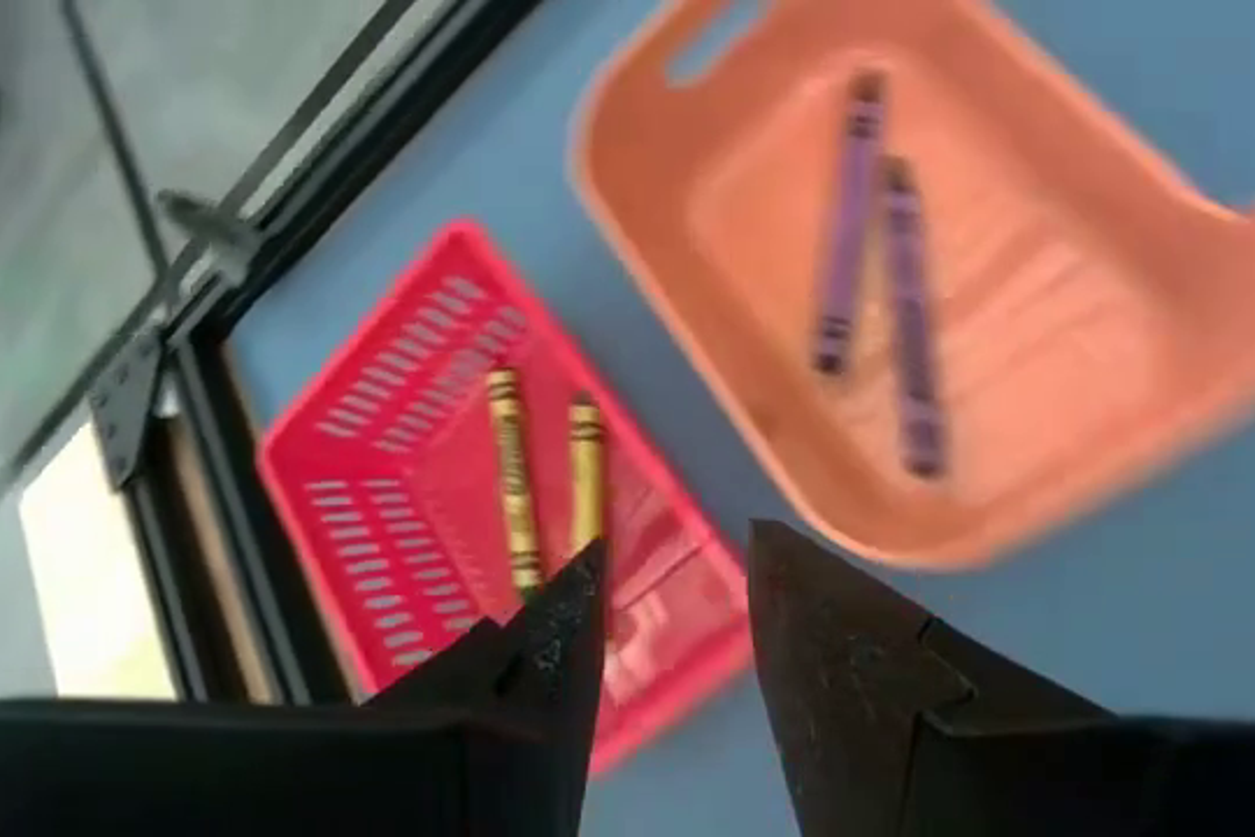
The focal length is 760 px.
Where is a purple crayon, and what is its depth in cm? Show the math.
Pixel: (868, 108)
Edge pixels: (829, 370), (871, 73)
Size in the image = sqrt((871 - 829)**2 + (370 - 73)**2) = 300 px
Real size ~ 9.3 cm
Depth = focal length * real size / size in the image = 760 * 9.3 / 300 = 23.6 cm
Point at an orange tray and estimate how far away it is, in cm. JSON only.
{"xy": [1126, 303], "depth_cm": 19.0}
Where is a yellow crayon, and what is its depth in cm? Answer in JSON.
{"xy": [505, 410], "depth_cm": 27.7}
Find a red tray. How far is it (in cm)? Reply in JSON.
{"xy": [377, 452], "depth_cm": 29.0}
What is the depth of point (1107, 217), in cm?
18.3
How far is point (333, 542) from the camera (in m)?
0.258
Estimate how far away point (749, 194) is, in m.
0.244
